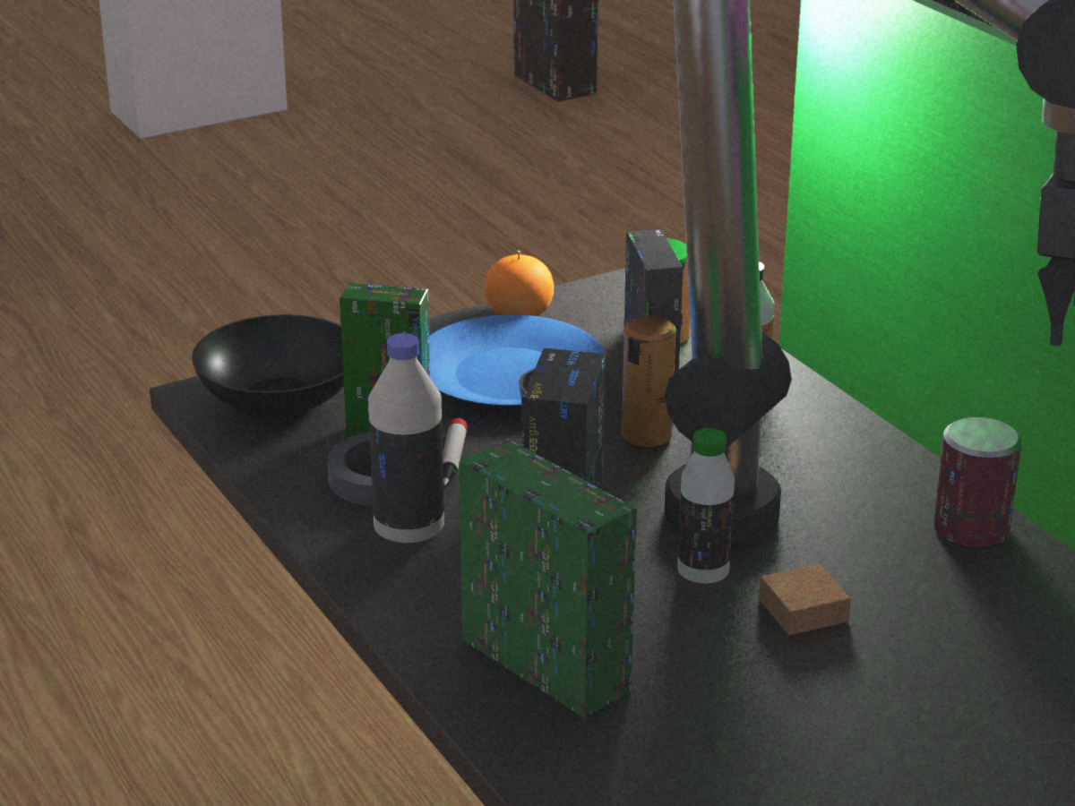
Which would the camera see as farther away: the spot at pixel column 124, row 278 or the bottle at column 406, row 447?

The spot at pixel column 124, row 278.

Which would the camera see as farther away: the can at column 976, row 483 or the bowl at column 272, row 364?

The bowl.

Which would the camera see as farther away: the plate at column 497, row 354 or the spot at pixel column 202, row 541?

The spot at pixel column 202, row 541.

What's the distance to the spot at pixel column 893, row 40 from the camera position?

Around 240 cm.

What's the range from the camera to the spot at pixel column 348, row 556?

Around 200 cm.

